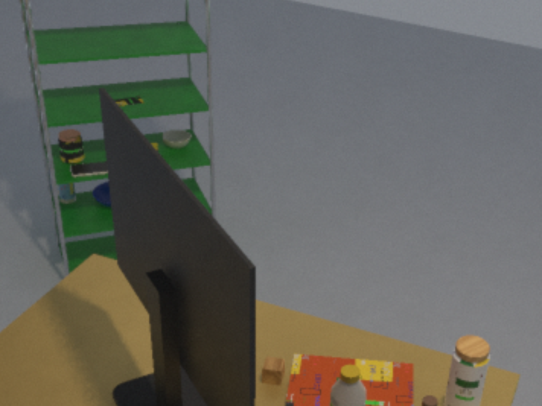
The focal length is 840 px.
Q: How far away does the spot at pixel (x=131, y=298) sit from the point where this was shot? Answer in feet.
A: 5.5
Q: What is the distance between the camera and the spot at pixel (x=379, y=367)? Answer in feet.
A: 4.9
Q: distance between the spot at pixel (x=128, y=332) and the monitor located at (x=181, y=307)? Answer in feet.
A: 1.3
Q: In terms of depth, which comes first from the camera: the monitor located at (x=181, y=307) or the spot at pixel (x=500, y=397)?
A: monitor located at (x=181, y=307)
Q: What depth would a depth sensor at the camera report for the spot at pixel (x=194, y=326)? Answer in feet.
A: 3.9
Q: Estimate the camera's range to the spot at pixel (x=489, y=391). Answer in feet.
A: 4.7
Q: Estimate the distance between the camera and the spot at pixel (x=169, y=390). Answer in feet.
A: 4.3
Q: distance camera the spot at pixel (x=128, y=332)
Answer in feet.
A: 5.2
